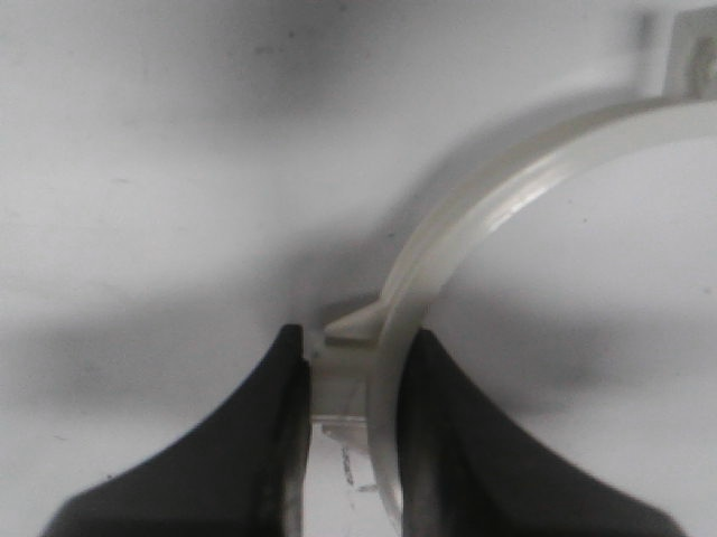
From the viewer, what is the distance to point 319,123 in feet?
0.377

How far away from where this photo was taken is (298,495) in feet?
0.331

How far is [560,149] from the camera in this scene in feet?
0.348

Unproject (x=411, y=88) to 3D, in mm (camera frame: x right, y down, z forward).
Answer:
(11, -32, 115)

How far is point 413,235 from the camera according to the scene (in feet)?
0.400

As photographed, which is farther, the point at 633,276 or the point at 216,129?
the point at 633,276

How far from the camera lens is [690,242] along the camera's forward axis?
0.136 m

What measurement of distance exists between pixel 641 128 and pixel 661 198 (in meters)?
0.033

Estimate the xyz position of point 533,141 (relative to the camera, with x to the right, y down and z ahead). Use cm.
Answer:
(3.6, -2.1, 11.5)

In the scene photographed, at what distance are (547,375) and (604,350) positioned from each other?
0.016 metres

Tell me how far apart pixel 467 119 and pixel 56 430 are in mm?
117

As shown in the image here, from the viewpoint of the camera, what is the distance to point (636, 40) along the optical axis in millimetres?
117

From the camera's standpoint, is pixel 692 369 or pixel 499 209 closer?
pixel 499 209

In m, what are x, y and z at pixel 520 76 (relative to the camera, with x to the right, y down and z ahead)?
(0.034, -0.035, 0.117)

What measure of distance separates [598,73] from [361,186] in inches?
2.20

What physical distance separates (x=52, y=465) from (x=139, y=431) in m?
0.022

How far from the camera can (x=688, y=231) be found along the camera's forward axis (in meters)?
0.135

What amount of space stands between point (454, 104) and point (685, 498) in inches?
5.31

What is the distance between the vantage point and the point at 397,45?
0.112 metres

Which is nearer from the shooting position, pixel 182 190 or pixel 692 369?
pixel 182 190

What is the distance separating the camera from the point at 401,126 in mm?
117
